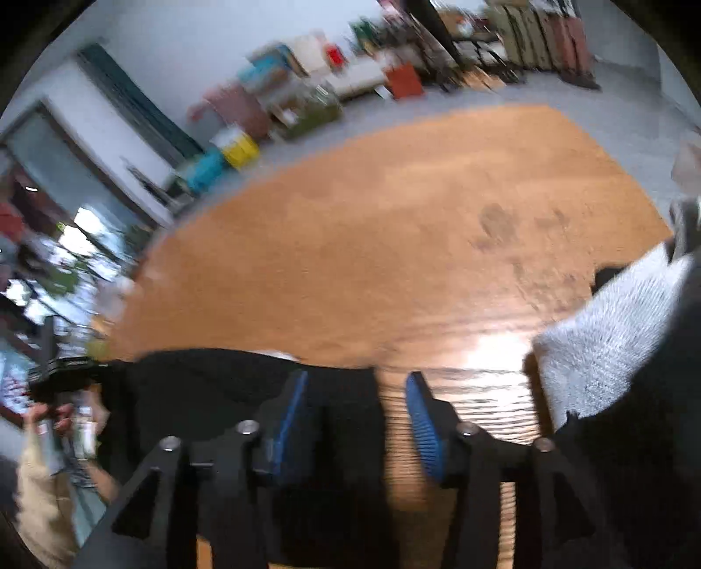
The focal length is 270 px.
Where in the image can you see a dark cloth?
[635, 460]

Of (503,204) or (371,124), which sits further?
(371,124)

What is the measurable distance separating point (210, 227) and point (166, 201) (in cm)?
235.9

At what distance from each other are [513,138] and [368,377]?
36.6cm

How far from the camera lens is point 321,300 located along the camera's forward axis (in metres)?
0.267

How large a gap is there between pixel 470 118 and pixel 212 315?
510mm

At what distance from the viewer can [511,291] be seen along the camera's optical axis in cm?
18.4

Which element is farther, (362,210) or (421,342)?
(362,210)

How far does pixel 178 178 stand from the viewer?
210.5 centimetres

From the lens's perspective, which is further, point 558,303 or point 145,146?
point 145,146

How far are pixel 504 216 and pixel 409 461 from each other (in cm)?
22.7

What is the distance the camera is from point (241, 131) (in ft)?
5.877

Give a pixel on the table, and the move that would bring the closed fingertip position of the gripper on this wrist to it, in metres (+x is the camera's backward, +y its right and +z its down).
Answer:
(394, 219), offset (-0.152, 0.045, -0.130)

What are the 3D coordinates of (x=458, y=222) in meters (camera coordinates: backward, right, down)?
(-0.241, 0.104, -0.081)

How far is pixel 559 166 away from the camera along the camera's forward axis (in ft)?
0.719

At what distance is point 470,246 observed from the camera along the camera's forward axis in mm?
222

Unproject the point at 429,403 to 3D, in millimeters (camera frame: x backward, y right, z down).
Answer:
(-93, 29, 36)

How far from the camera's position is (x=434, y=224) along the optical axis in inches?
9.95

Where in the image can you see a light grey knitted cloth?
[613,342]

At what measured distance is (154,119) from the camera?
1.697 metres
